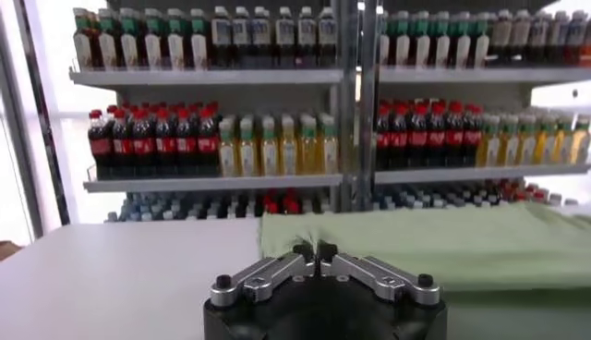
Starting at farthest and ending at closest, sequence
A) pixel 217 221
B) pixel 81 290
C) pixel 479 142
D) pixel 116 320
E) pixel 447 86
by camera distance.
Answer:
pixel 447 86 > pixel 479 142 > pixel 217 221 > pixel 81 290 > pixel 116 320

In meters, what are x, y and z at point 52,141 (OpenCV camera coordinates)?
(-0.739, -0.088, 0.903)

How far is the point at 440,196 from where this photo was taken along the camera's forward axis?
4.255ft

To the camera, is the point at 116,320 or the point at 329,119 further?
the point at 329,119

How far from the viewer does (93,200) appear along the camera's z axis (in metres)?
1.598

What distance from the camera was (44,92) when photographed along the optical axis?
2.900 ft

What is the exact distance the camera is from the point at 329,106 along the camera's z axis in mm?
1377

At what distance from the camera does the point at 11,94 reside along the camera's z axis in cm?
151.8

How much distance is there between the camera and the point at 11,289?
0.359 m

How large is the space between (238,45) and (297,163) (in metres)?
0.447

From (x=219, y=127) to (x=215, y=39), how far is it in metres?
0.286

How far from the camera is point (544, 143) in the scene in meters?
1.151

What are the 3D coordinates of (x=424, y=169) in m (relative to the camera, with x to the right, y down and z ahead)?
(0.475, -0.005, 1.124)

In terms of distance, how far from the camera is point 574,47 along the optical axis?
3.649ft

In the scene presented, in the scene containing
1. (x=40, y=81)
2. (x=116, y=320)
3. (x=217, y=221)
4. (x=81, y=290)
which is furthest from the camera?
(x=40, y=81)

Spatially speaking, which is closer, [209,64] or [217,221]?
[217,221]

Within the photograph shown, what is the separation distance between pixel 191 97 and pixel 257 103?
279 millimetres

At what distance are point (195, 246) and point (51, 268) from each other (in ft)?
0.607

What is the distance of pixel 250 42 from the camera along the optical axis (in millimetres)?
1017

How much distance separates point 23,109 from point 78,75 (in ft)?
3.060

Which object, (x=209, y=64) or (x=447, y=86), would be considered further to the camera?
(x=447, y=86)

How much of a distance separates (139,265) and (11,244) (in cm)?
188.3

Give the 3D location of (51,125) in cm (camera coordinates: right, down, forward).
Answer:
(-74.5, -13.9, 90.8)
